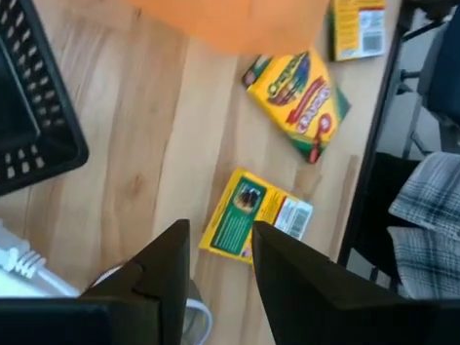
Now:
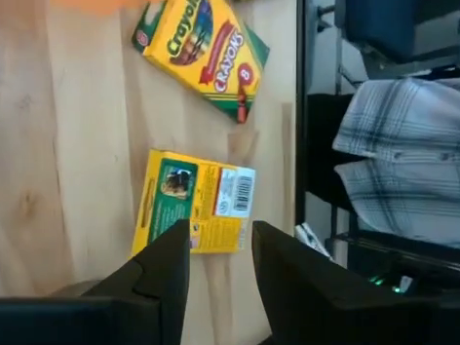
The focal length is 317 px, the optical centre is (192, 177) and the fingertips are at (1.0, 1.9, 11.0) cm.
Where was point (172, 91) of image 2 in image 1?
[262, 124]
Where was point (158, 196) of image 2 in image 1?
[230, 205]
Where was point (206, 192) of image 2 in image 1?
[267, 213]
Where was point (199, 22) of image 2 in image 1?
[297, 74]
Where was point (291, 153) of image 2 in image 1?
[348, 202]
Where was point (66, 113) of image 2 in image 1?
[181, 123]
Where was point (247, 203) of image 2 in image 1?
[299, 233]
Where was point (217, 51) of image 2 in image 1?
[306, 99]
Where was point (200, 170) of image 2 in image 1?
[267, 193]
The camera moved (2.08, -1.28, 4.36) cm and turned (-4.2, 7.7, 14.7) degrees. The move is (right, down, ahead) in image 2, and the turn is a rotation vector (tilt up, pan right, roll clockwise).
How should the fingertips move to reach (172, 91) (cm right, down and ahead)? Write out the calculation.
Same point in image 1: (262, 124)
Lens distortion: small
Without the rotation = (262, 124) rotated by (4.2, -7.7, -14.7) degrees = (201, 90)
Disparity in x = 201 - 172 = 29 px
Pixels from centre = 201 - 192 = 9 px
Depth = (focal length * move right - pixels from centre * move ahead) / disparity = (317 * 2.08 - 9 * 4.36) / 29 = (659.36 - 39.24) / 29 = 620.12 / 29 = 21.4 cm
Right of the camera = (x - centre x) * depth / focal length = (172 - 192) * 21.4 / 317 = -1.4 cm
Down from the camera = (y - centre y) * depth / focal length = (91 - 177) * 21.4 / 317 = -5.8 cm
From the fingertips = (right, down, depth) - fingertips = (-1.4, -5.8, 21.4) - (1.0, 1.9, 11.0) = (-2.4, -7.7, 10.4) cm
Between the fingers? no
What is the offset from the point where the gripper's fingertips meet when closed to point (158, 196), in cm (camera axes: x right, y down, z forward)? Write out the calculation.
Same point in image 1: (230, 205)
Lens distortion: small
Without the rotation = (230, 205) rotated by (4.2, -7.7, -14.7) degrees = (190, 177)
Disparity in x = 190 - 158 = 32 px
Pixels from centre = 190 - 192 = -2 px
Depth = (focal length * move right - pixels from centre * move ahead) / disparity = (317 * 2.08 - (-2) * 4.36) / 32 = (659.36 - (-8.72)) / 32 = 668.08 / 32 = 20.9 cm
Right of the camera = (x - centre x) * depth / focal length = (158 - 192) * 20.9 / 317 = -2.2 cm
Down from the camera = (y - centre y) * depth / focal length = (196 - 177) * 20.9 / 317 = 1.3 cm
From the fingertips = (right, down, depth) - fingertips = (-2.2, 1.3, 20.9) - (1.0, 1.9, 11.0) = (-3.2, -0.6, 9.9) cm
Between the fingers? no
